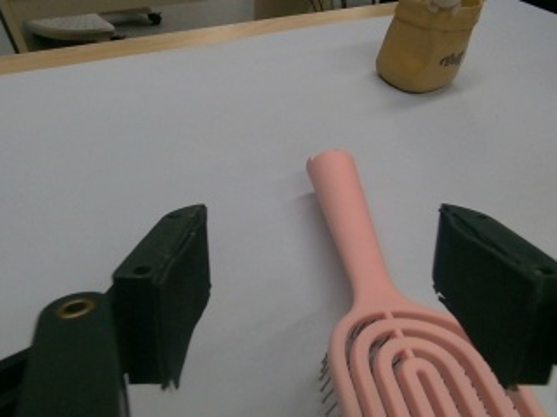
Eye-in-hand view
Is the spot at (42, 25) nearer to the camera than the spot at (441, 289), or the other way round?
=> The spot at (441, 289).
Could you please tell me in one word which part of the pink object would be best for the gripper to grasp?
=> Handle
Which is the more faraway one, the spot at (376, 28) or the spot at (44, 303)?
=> The spot at (376, 28).
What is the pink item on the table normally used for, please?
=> Brushing hair
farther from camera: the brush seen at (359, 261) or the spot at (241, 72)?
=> The spot at (241, 72).
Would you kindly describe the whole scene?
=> A pink hairbrush with a vented, looping back lies on a pale tabletop between two dark gripper fingers. A small tan container or pouch with dark markings stands farther back on the right. Beyond the table's wooden edge, part of a room is visible, including what looks like the base of a chair or other furniture.
